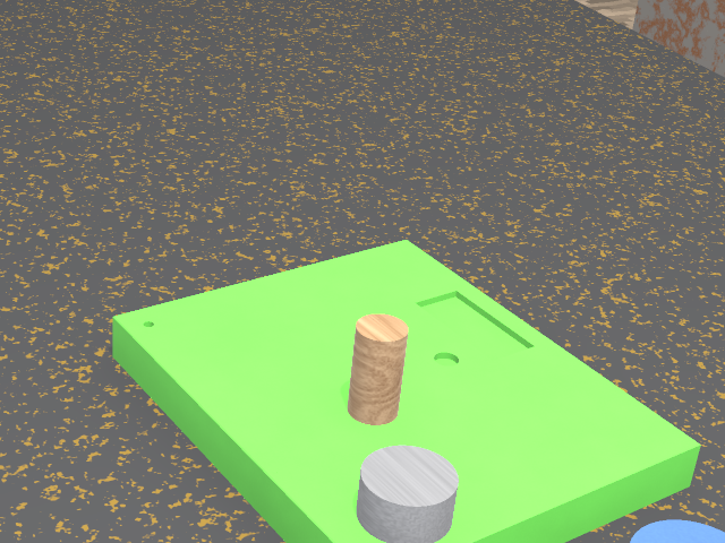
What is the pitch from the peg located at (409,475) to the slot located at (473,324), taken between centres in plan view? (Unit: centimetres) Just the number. 15.2
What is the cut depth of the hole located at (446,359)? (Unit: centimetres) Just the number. 0.3
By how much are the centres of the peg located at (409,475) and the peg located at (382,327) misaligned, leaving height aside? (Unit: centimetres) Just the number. 6.9
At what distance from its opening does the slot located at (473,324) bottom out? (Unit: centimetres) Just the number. 0.4
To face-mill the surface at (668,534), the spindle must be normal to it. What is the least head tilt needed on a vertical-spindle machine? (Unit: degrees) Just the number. 0
